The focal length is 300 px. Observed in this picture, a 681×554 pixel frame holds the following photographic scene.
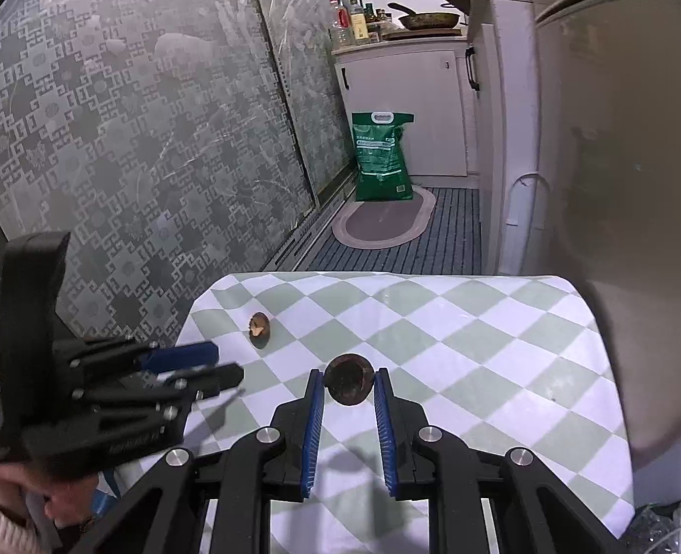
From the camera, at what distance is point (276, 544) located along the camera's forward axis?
0.311 ft

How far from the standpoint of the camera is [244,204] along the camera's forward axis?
2.564ft

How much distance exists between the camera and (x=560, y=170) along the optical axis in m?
0.276

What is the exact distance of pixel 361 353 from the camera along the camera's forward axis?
0.189 m

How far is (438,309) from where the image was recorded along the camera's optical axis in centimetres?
19.6

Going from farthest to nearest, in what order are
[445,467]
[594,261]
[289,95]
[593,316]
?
1. [289,95]
2. [594,261]
3. [593,316]
4. [445,467]

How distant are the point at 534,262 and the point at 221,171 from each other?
2.354 feet

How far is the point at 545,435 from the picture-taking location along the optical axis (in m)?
0.109

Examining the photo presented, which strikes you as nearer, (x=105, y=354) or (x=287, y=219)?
(x=105, y=354)

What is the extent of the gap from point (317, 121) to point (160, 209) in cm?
84.9

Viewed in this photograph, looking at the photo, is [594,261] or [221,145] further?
[221,145]

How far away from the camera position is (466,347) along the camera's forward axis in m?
0.170

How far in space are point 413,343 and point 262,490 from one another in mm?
142

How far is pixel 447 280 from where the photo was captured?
0.693ft

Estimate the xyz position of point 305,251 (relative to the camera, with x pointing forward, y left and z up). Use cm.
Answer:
(106.7, 12.2, 9.2)

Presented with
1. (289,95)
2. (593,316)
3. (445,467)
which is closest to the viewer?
(445,467)

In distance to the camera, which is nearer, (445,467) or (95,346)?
(445,467)

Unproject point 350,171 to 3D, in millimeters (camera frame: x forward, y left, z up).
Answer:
(1459, -47, 530)

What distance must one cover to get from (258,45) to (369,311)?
0.936 metres

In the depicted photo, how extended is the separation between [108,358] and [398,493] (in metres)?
0.184

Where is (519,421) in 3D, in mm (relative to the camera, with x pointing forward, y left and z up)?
(122, -92, -72)

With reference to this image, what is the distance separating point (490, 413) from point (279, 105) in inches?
39.47

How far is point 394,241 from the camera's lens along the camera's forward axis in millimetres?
1076
